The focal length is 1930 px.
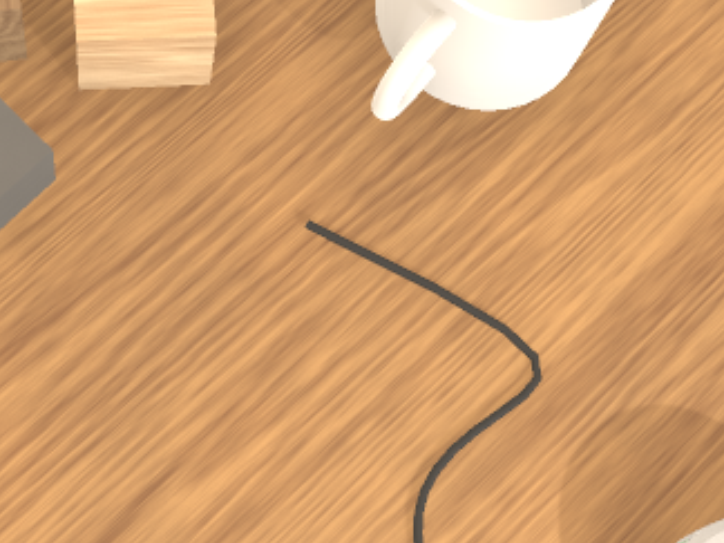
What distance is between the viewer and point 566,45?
2.395ft

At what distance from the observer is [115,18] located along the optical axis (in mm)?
720

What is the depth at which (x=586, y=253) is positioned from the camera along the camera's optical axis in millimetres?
773

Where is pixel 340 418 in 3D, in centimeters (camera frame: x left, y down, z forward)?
(0.8, 5.7, 74.4)

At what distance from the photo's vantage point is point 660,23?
804 mm

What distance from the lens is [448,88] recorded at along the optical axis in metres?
0.769

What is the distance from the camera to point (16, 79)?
76.3 cm

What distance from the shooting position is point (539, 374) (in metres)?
0.754

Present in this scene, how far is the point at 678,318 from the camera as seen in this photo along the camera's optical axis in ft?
2.529

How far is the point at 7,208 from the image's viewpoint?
2.404 ft
